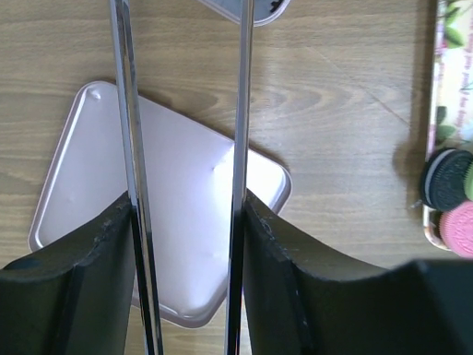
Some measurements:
How long would the black cookie at x=445, y=169 be if I held it up to a ruler? Reply in plain English. Answer: It comes to about 4.4 cm.
